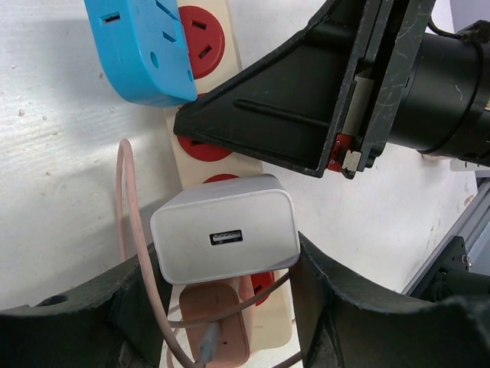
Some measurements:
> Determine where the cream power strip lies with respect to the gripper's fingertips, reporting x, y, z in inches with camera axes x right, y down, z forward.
[-0.7, -1.5, 0.5]
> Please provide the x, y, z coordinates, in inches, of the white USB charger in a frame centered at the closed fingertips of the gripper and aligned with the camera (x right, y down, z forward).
[0.0, -0.3, -1.6]
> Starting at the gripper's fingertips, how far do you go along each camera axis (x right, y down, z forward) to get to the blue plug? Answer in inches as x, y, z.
[-1.2, -3.0, -1.9]
